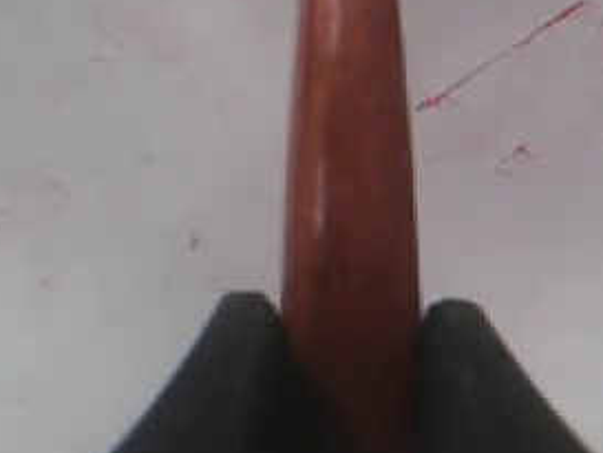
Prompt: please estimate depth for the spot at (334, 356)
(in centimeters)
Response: Around 11.0 centimetres

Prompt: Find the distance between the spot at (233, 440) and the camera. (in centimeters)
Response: Around 9.8 centimetres

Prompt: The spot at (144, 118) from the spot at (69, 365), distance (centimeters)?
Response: Around 5.6 centimetres

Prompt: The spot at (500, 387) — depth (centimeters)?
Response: Around 10.4 centimetres

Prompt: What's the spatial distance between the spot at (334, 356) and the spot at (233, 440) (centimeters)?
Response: Around 1.6 centimetres

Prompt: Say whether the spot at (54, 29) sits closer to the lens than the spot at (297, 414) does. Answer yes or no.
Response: No

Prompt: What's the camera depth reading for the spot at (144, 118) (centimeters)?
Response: Around 22.6 centimetres

